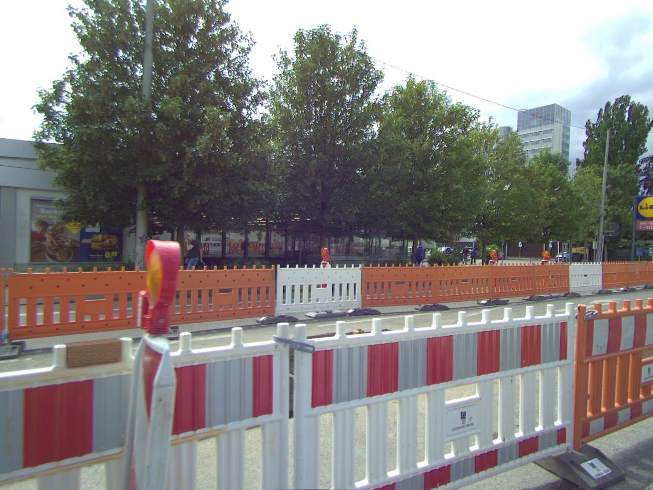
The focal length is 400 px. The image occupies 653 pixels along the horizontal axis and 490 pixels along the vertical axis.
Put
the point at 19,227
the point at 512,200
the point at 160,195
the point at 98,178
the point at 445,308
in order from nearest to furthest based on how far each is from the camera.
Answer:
the point at 445,308 → the point at 98,178 → the point at 160,195 → the point at 19,227 → the point at 512,200

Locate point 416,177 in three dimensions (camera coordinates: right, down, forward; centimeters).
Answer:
(428, -307, 1913)

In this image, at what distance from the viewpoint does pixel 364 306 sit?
9.39m

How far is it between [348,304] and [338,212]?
741cm

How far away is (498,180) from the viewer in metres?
23.3

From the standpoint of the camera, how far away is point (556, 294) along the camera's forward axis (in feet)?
44.8

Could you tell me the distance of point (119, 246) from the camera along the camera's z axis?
1766 centimetres

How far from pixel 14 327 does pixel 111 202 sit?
830cm

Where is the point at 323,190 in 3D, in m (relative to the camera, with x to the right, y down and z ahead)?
(-0.13, -2.31, 17.66)

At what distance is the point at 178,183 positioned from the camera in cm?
1156

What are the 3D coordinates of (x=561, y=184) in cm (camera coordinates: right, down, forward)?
(1622, -399, 2811)

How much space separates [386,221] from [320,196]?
149 inches

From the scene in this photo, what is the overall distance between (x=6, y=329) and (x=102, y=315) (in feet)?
3.93

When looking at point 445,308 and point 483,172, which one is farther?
point 483,172

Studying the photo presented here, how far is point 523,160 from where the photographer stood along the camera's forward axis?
25.9 metres

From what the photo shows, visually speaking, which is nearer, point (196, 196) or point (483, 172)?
point (196, 196)

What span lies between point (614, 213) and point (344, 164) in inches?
1599

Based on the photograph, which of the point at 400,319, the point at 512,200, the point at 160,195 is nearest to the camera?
the point at 400,319

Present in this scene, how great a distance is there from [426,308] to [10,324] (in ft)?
26.9

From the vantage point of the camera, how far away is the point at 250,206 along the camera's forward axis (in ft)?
46.7

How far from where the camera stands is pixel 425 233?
21085 millimetres

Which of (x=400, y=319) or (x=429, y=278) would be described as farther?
(x=429, y=278)

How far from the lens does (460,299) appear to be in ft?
35.6
